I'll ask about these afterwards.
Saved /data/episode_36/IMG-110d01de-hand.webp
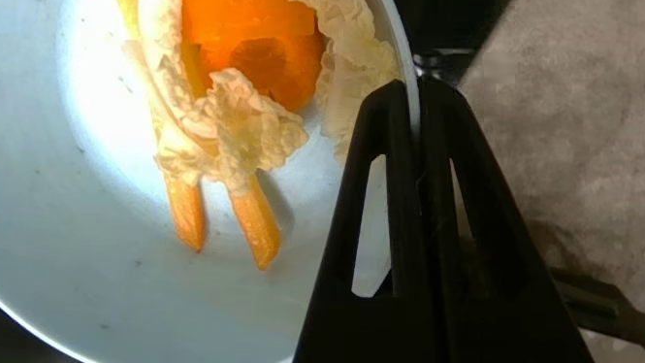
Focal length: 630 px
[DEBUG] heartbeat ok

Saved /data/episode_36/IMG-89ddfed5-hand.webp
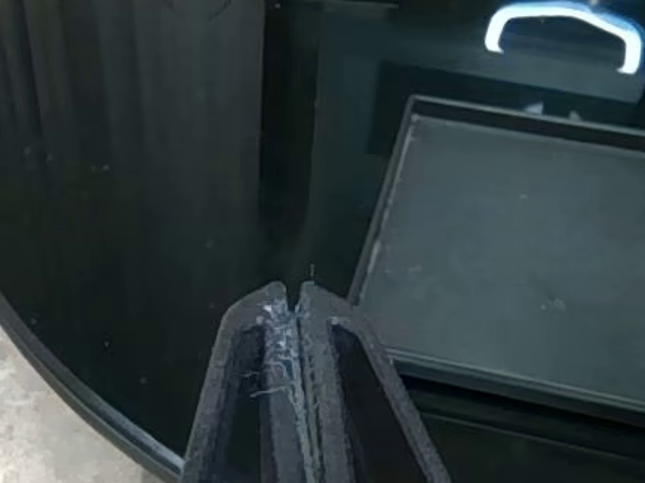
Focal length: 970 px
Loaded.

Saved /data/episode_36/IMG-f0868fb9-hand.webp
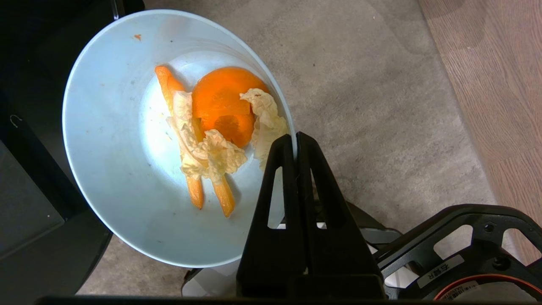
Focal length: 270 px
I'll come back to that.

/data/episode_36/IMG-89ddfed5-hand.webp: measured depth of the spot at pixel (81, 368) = 50 cm.
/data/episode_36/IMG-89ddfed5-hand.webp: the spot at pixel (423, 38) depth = 80 cm.
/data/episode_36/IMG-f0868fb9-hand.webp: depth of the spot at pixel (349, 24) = 66 cm.
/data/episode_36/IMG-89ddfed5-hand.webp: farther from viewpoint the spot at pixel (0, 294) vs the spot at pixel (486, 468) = The spot at pixel (0, 294).
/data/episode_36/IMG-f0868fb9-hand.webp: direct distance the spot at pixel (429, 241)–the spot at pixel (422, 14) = 62 cm.
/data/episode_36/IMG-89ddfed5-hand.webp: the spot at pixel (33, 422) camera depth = 100 cm.
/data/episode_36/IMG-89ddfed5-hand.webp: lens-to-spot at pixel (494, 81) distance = 75 cm.
